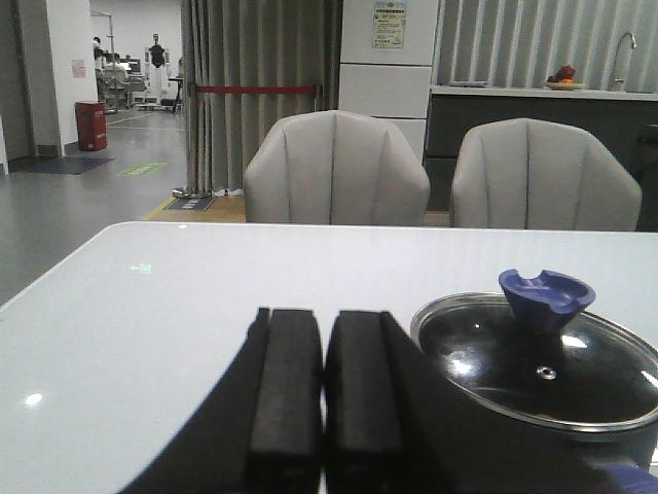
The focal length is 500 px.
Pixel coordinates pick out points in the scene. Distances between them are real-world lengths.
Query: Please estimate how far the point at (157,355) lies from the point at (391,308).
Result: 26.9 cm
Query: Which of these is closer to the viewer: the point at (391,308) or the point at (316,206)?
Result: the point at (391,308)
Query: What's the spatial distance between the point at (404,358) and the point at (355,399)?
Result: 1.2 cm
Query: Distance of the point at (597,188) from the lens?
Result: 131.3 cm
Query: The point at (205,434) and the point at (404,358): which of them is farther from the lens?
Result: the point at (404,358)
Query: From the camera, how far is the point at (157,355)?
Result: 49.2 cm
Query: How far does the point at (355,399) lie from the point of view of this shot?
Result: 8.6 cm
Query: What is the true 3D distance from the point at (316,206) to the point at (597,188)?
Result: 73.4 cm
